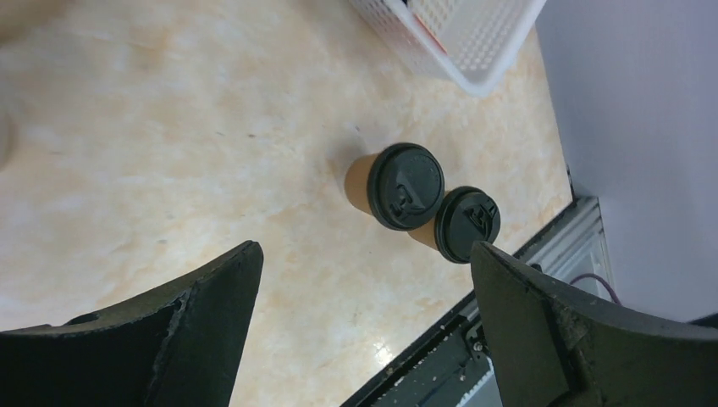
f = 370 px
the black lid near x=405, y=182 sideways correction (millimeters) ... 39 to the right
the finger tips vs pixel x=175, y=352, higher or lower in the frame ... higher
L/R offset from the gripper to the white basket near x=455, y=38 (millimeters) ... 116 to the right
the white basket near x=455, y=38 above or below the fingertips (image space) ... above
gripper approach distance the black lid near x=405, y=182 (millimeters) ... 166
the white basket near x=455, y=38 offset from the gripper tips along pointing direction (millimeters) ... 385
